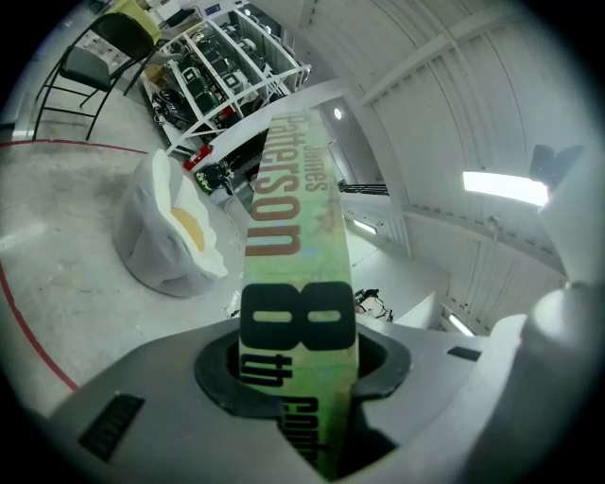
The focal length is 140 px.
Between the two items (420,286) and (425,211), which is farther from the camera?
(420,286)

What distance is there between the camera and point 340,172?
899.1 centimetres

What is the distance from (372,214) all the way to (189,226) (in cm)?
448.5

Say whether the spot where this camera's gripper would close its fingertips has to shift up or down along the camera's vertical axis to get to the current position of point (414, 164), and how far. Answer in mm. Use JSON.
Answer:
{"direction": "up", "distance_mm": 1320}

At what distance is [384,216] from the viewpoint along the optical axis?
11.732 ft

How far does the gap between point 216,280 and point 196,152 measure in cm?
192.3

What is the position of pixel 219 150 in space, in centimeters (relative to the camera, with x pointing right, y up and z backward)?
(-121.7, 135.2, -174.9)

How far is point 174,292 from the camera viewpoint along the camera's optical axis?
657 mm

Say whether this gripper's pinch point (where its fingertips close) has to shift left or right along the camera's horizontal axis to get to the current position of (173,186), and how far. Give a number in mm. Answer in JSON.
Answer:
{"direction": "left", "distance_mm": 900}

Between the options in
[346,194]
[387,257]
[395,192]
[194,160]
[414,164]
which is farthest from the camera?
[346,194]

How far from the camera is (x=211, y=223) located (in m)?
1.62

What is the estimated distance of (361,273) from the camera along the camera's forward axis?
3623 millimetres

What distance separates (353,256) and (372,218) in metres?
1.37

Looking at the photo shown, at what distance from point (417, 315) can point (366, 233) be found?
3.12 meters

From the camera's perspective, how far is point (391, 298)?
2.61 metres

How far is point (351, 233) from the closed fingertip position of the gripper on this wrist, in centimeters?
556.9

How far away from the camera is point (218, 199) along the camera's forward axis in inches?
75.05

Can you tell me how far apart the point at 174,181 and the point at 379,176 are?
28.366ft

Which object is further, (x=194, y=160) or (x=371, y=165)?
(x=371, y=165)

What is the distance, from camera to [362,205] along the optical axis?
4.14 metres

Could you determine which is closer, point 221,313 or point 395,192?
point 221,313

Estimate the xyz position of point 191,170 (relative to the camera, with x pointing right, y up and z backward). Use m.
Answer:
(-1.621, 1.045, -1.672)

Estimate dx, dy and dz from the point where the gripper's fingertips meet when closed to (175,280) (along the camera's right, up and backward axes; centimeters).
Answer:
(-63.9, -14.1, -45.7)

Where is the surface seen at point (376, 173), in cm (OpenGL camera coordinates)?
(414.8, 377.7, -696.9)

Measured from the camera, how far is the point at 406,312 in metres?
2.19

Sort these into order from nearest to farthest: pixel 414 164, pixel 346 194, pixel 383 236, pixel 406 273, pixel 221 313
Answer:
pixel 221 313 < pixel 414 164 < pixel 406 273 < pixel 383 236 < pixel 346 194

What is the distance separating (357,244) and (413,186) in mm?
2789
